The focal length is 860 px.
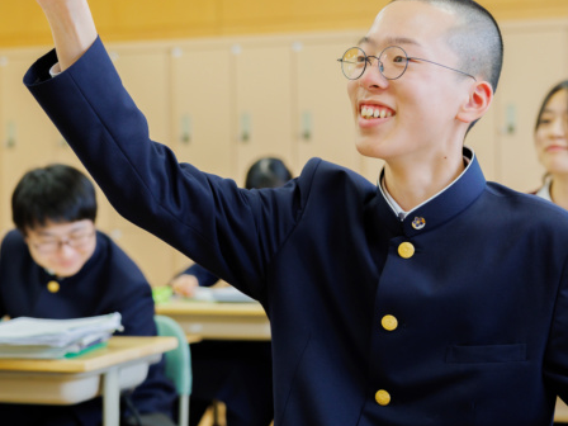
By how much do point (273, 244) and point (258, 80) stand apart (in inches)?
164

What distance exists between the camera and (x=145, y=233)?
18.4 feet

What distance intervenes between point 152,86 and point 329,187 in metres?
4.40

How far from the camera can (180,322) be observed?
3.43 meters

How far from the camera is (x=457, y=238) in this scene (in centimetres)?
121

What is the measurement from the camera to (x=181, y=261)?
18.0 ft

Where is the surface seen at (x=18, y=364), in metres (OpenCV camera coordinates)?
(-0.65, 0.37, 2.15)

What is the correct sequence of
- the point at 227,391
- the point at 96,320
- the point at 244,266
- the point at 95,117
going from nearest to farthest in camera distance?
the point at 95,117 < the point at 244,266 < the point at 96,320 < the point at 227,391

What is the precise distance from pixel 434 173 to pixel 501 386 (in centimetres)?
34

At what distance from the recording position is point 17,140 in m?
5.84

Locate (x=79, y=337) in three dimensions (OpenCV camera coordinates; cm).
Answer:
(-52, 32, 222)

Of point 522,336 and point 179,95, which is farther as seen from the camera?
point 179,95

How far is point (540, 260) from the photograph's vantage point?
3.75ft

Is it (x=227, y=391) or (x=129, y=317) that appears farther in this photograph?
(x=227, y=391)

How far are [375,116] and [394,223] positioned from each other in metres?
0.16

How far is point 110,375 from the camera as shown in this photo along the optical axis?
2.26m

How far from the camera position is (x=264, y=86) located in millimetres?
5349

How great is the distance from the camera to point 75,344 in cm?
221

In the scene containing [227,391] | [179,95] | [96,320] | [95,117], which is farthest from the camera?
[179,95]

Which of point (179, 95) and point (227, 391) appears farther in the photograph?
point (179, 95)

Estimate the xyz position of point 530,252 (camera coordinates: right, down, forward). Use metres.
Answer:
(0.33, 0.05, 1.15)

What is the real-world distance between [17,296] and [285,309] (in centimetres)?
184

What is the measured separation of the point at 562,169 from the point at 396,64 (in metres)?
1.67
